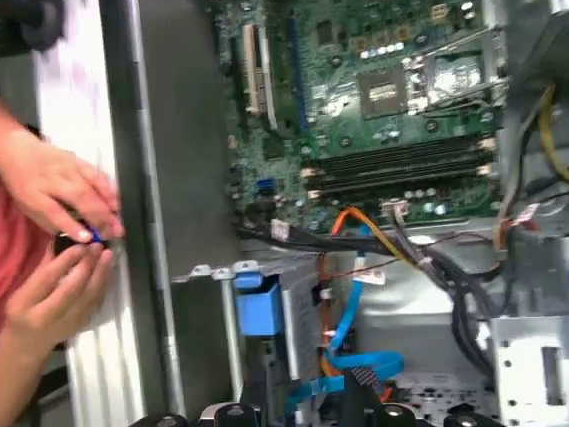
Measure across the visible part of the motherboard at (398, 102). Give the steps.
Actual size: about 24.5 cm
Endpoints: (227, 114), (503, 95)
Apparent size = sqrt((503 - 227)^2 + (114 - 95)^2) = 277 px
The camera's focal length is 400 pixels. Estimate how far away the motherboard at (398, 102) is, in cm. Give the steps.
Depth = focal length * actual size / apparent size = 400 * 24.5 / 277 = 35.4 cm
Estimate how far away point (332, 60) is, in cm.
36.4
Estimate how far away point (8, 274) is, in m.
0.652
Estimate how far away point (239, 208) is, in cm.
39.1
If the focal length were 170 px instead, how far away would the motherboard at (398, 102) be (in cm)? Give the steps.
Depth = focal length * actual size / apparent size = 170 * 24.5 / 277 = 15.0 cm
